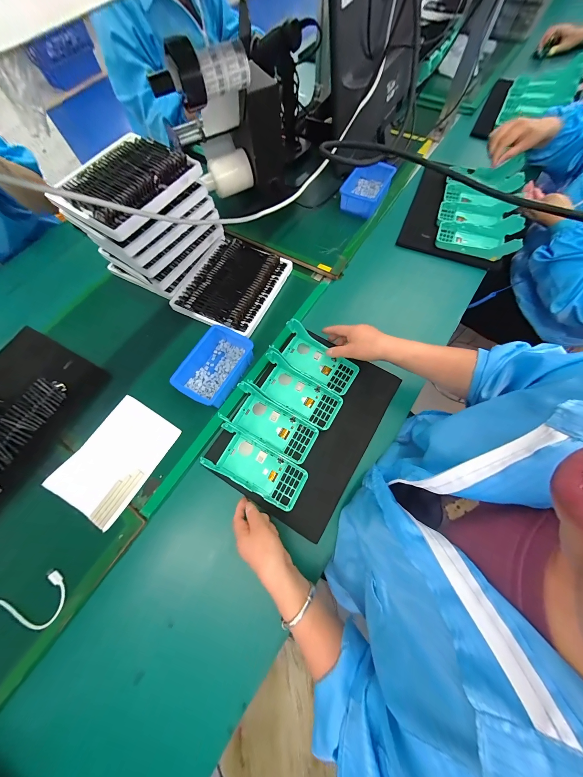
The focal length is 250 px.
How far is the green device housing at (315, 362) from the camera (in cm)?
49.6
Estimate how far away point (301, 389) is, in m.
0.447
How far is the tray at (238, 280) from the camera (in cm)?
57.4
